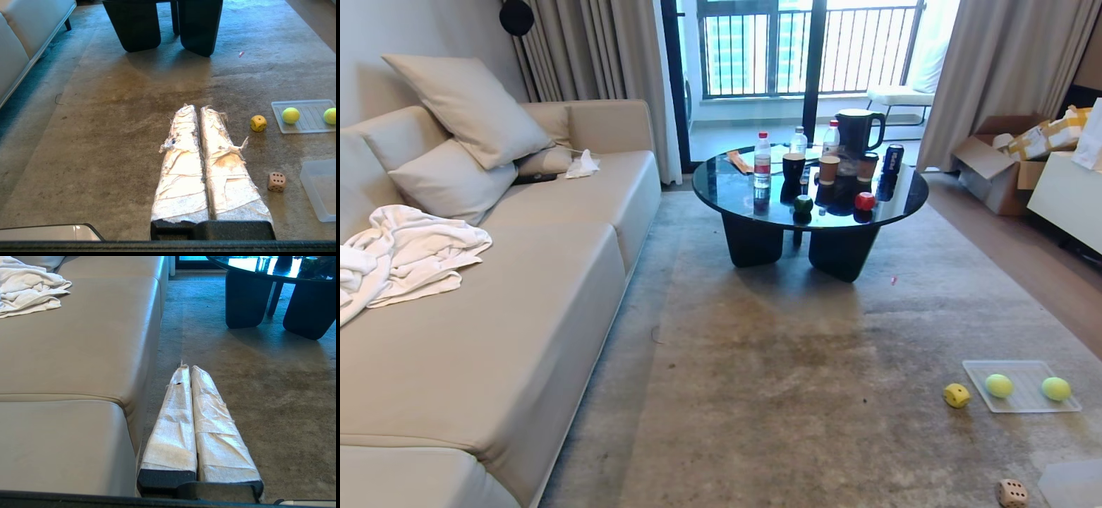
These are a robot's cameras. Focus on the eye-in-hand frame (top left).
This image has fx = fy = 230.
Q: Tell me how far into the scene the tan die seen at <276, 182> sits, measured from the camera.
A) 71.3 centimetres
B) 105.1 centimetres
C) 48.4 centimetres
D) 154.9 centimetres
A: A
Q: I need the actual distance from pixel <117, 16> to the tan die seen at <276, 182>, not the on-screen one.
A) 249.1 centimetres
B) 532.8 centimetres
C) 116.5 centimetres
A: C
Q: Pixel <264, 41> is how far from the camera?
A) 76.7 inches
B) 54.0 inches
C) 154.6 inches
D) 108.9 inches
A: B
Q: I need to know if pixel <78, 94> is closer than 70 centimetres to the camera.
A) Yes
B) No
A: B
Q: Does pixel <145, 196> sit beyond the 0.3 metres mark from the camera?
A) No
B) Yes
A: B
